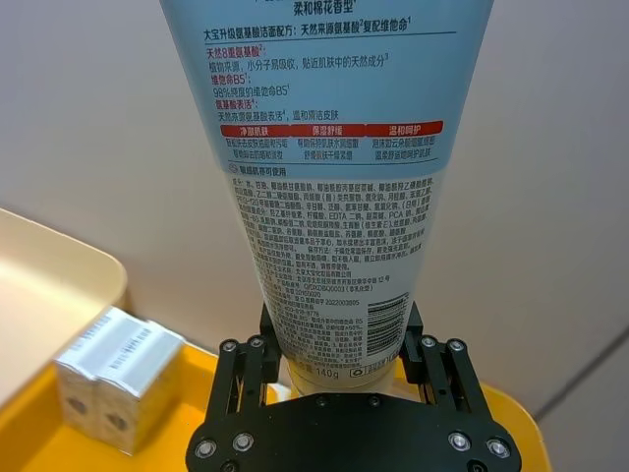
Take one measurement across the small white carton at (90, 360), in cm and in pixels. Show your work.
Actual size ≈ 10.5 cm
Edges: (67, 421), (111, 308)
Size in the image = √((111 - 67)² + (421 - 308)²) = 121 px
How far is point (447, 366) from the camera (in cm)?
14.6
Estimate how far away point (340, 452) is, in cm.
10.4
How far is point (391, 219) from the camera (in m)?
0.101
